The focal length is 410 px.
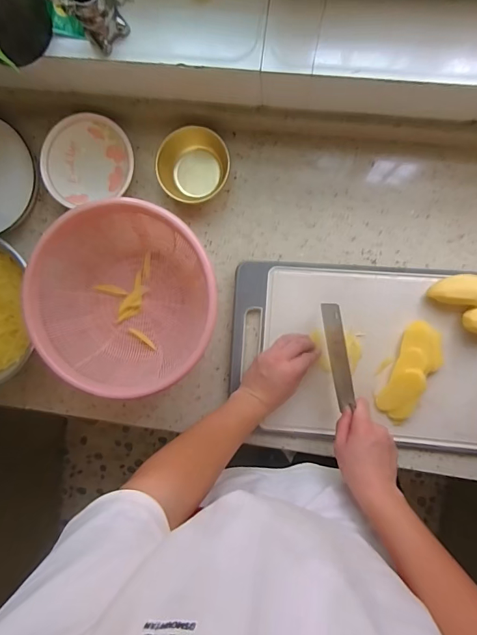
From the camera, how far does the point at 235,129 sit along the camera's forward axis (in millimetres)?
645

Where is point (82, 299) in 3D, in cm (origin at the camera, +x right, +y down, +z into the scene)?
(-26.6, -3.1, 69.0)

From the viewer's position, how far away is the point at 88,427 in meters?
1.543

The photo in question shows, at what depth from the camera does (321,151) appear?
0.664 meters

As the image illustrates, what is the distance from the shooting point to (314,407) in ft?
2.216

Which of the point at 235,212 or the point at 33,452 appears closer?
the point at 235,212

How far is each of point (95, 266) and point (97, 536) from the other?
457 mm

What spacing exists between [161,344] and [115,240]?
0.190 m

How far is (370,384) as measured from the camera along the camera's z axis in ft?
2.147

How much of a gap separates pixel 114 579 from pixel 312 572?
154 millimetres

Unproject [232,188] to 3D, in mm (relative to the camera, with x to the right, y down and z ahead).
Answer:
(-10, -212, 674)

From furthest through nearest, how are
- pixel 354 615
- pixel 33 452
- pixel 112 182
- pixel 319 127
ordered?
pixel 33 452 > pixel 112 182 > pixel 319 127 > pixel 354 615

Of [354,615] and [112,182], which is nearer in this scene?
[354,615]

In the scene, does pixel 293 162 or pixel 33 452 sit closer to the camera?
pixel 293 162

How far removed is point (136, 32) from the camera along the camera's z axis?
21.03 inches

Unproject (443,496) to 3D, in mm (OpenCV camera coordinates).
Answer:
(692, 608, 1381)

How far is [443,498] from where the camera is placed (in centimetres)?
137.7

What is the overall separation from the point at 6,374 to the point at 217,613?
53.5 centimetres

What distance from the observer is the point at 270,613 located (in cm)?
28.2

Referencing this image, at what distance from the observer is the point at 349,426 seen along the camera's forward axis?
56.8 centimetres

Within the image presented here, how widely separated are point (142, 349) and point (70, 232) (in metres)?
0.222

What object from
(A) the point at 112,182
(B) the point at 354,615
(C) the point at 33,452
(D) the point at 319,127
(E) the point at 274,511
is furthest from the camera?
(C) the point at 33,452

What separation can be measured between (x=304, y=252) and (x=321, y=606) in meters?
0.500
